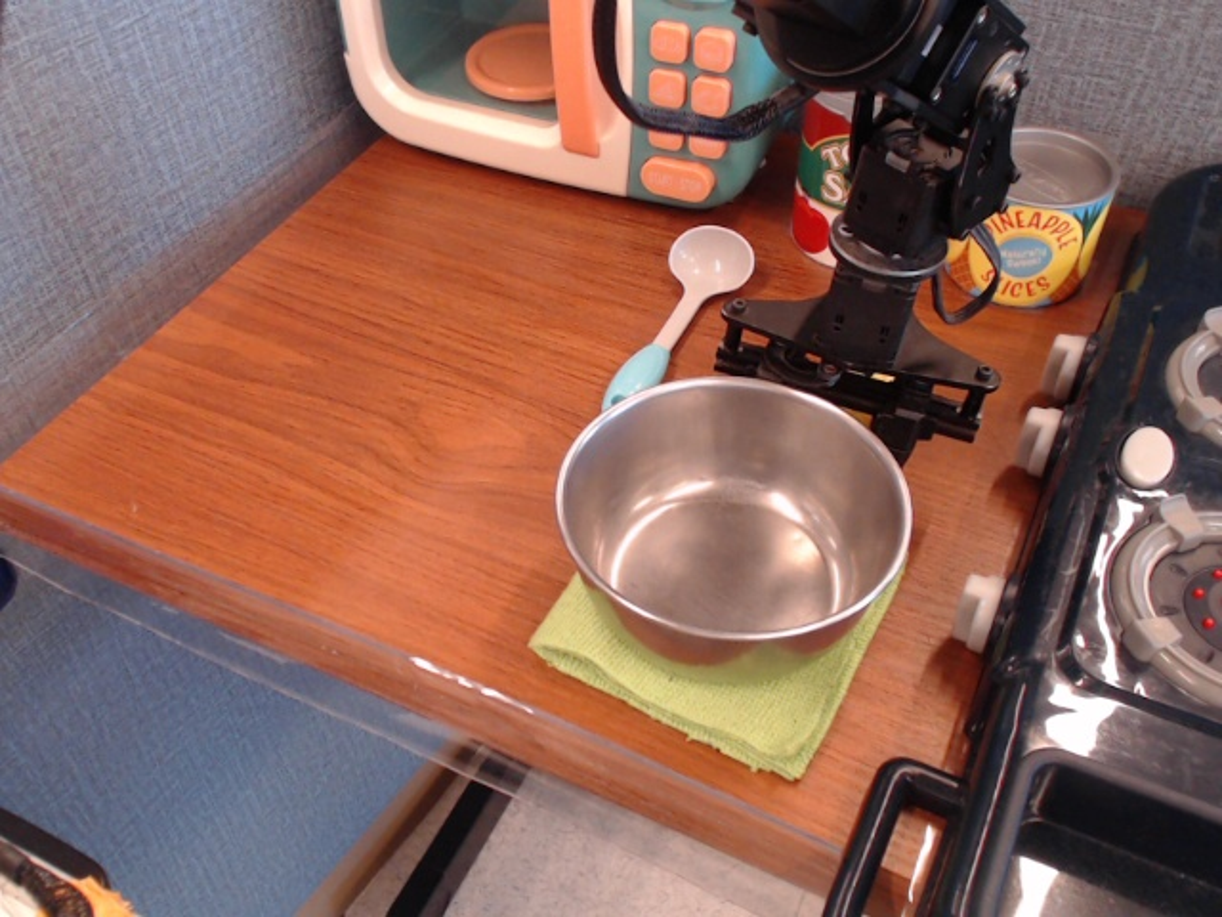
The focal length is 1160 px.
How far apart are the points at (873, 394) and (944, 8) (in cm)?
17.9
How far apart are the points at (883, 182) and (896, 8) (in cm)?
10.4
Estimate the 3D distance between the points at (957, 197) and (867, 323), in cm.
5.9
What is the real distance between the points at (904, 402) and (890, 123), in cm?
10.2
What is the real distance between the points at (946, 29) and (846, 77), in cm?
4.6
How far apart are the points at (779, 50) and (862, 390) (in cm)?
17.2
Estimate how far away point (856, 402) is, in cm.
44.0
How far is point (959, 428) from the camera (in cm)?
43.1
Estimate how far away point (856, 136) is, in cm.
37.8
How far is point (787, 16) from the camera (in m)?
0.262
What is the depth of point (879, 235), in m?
0.385
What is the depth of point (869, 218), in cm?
38.5
